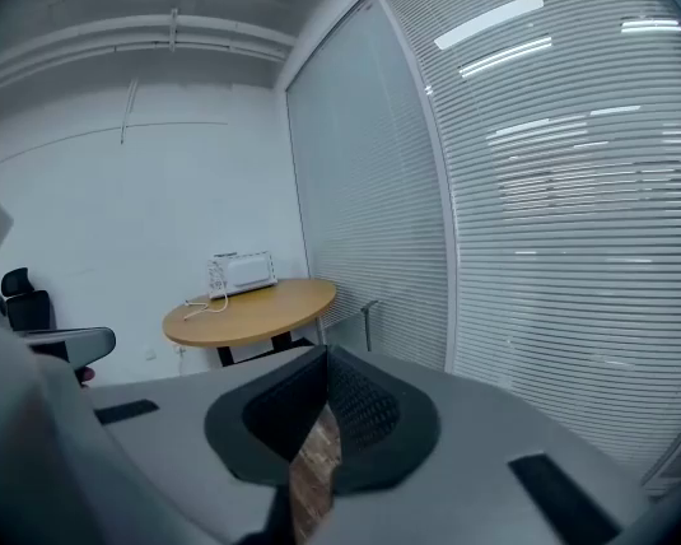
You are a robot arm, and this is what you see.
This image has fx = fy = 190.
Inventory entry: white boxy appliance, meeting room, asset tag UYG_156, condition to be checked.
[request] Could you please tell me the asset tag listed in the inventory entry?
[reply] UYG_156
[request] What's the depth of the spot at pixel (x=428, y=247) in this frame? Reply in plain English.
[reply] That's 66.8 centimeters.
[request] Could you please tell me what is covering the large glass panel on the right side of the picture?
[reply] Horizontal blinds
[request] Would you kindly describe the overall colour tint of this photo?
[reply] Cool and bluish
[request] Determine the distance from the point near (x=365, y=312) to the spot at pixel (x=399, y=290). Reply in plain English.
[reply] Around 22.9 centimeters, point to point.
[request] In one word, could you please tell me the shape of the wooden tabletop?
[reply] Round
